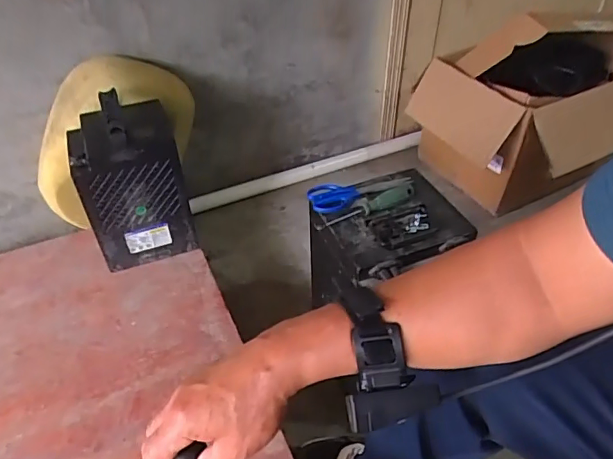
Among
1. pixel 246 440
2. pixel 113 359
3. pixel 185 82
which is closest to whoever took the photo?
pixel 246 440

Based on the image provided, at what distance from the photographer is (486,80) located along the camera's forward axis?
1.100 metres

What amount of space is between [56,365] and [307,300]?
0.473 m

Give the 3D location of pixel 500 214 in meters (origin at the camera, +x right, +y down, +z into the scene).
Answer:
(0.480, -0.037, 1.242)

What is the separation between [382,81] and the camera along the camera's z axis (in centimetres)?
128.6

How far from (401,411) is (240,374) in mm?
126

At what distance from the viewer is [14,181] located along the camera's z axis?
3.363 feet

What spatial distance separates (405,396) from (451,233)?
0.356m

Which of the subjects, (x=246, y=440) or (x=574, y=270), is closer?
(x=574, y=270)

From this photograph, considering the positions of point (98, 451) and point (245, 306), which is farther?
point (245, 306)

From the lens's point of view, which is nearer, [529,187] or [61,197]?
[61,197]

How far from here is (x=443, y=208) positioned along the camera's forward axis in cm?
73.7

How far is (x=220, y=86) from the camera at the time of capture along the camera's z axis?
1129 millimetres

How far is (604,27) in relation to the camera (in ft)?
3.539

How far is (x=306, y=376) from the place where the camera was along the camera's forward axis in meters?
0.376

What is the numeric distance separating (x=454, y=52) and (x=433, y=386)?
1.117 m

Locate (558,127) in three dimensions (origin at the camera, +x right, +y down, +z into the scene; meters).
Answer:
(0.526, -0.213, 1.045)

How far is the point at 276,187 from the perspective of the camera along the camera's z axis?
130.3cm

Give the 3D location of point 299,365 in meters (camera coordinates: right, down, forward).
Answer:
(-0.005, 0.100, 0.371)

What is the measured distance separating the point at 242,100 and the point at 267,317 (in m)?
0.499

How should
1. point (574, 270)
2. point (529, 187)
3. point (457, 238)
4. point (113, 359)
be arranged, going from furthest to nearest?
point (529, 187)
point (113, 359)
point (457, 238)
point (574, 270)

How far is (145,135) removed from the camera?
2.807ft

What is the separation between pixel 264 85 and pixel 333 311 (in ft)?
2.874
